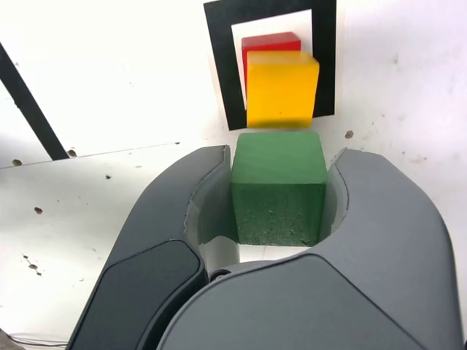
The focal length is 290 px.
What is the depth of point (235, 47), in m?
0.228
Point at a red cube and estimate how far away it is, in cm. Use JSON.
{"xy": [279, 41], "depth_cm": 19.2}
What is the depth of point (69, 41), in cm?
23.0
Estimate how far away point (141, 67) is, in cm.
23.9
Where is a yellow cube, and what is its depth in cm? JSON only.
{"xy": [282, 76], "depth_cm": 15.9}
